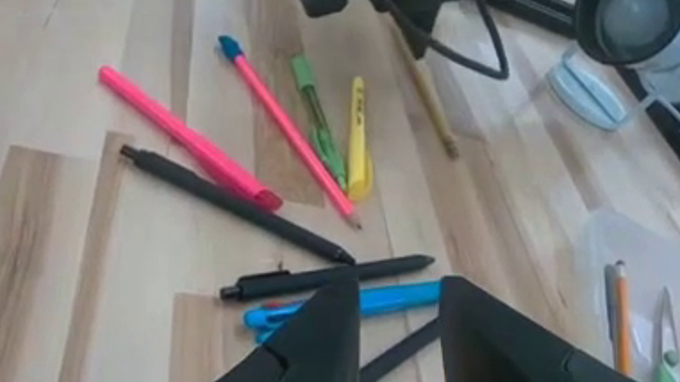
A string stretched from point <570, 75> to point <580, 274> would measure 33.4 cm.
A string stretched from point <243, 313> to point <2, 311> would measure 10.5 cm.
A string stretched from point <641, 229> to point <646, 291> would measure 5.2 cm.
